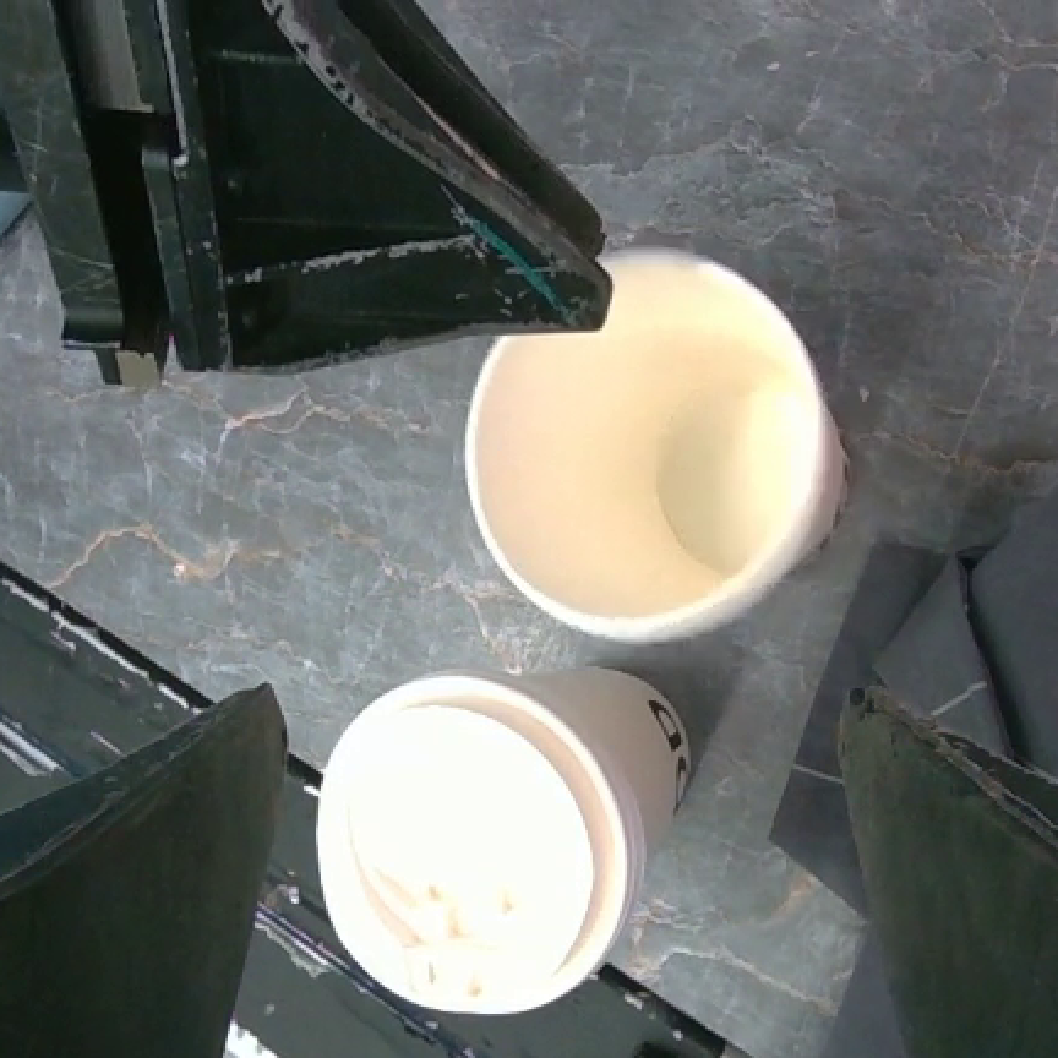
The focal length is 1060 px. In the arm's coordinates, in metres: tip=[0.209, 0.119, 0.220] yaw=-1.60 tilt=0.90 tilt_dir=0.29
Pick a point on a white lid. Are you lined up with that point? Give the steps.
White lid: at (456, 868)
Where the gripper would land, going straight down: (806, 610)
Gap right in the image ≈ -0.068 m
Gap up in the image ≈ -0.059 m
Image right, in the arm's axes = (cos(yaw), sin(yaw)) = (cos(-1.60), sin(-1.60)) = (-0.029, -1.000)
Image up, in the arm's axes = (-sin(yaw), cos(yaw)) = (1.000, -0.029)
Move = gap right · image right + gap up · image up = -0.068 · (-0.029, -1.000) + (-0.059) · (1.000, -0.029) = (-0.057, 0.070) m
Goal = tip + move = (0.209, 0.119) + (-0.057, 0.070) = (0.152, 0.189) m
Distance to move = √((-0.057)² + 0.070²) = 0.090 m
Lined up (within 0.02 m)? 0.090 ≥ 0.02, so no
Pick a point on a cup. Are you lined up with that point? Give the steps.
Cup: at (508, 777)
Where the gripper would land, going straight down: (806, 610)
Gap right in the image ≈ -0.053 m
Gap up in the image ≈ -0.035 m
Image right, in the arm's axes = (cos(yaw), sin(yaw)) = (cos(-1.60), sin(-1.60)) = (-0.029, -1.000)
Image up, in the arm's axes = (-sin(yaw), cos(yaw)) = (1.000, -0.029)
Move = gap right · image right + gap up · image up = -0.053 · (-0.029, -1.000) + (-0.035) · (1.000, -0.029) = (-0.033, 0.054) m
Goal = tip + move = (0.209, 0.119) + (-0.033, 0.054) = (0.176, 0.173) m
Distance to move = √((-0.033)² + 0.054²) = 0.063 m
Lined up (within 0.02 m)? 0.063 ≥ 0.02, so no
